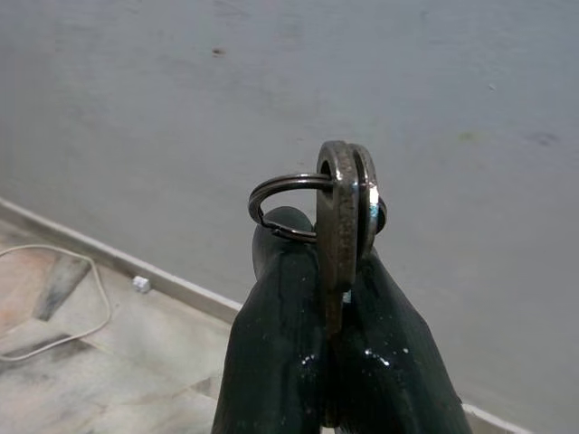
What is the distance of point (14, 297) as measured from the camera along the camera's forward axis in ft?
2.724

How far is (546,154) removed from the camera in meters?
0.406

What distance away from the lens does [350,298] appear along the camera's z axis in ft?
0.210

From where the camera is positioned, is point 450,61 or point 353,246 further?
point 450,61

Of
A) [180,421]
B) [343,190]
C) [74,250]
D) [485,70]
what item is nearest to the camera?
[343,190]

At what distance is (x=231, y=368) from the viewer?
0.189ft

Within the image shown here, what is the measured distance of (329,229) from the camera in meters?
0.064

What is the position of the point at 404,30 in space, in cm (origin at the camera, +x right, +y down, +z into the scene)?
(12.0, -19.8, 37.7)

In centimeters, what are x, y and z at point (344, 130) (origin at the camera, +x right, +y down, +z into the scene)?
(7.1, -11.5, 47.1)

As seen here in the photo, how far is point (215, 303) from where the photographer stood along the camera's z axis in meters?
0.853

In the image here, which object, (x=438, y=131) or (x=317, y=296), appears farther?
(x=438, y=131)

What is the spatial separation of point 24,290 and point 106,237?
0.725 feet

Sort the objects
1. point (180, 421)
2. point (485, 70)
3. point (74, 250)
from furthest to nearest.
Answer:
point (74, 250) → point (180, 421) → point (485, 70)

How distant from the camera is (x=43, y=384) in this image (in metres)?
0.746

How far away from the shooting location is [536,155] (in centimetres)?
41.1

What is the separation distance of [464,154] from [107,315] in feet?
2.644

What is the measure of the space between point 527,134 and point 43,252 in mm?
1030

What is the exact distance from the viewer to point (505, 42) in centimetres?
35.5

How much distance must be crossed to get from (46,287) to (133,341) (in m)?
0.249

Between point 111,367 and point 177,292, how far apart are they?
8.05 inches

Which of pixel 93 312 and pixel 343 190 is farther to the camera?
pixel 93 312

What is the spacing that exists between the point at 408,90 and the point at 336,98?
0.280ft

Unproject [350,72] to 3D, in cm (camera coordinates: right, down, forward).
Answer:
(7.1, -17.1, 42.4)
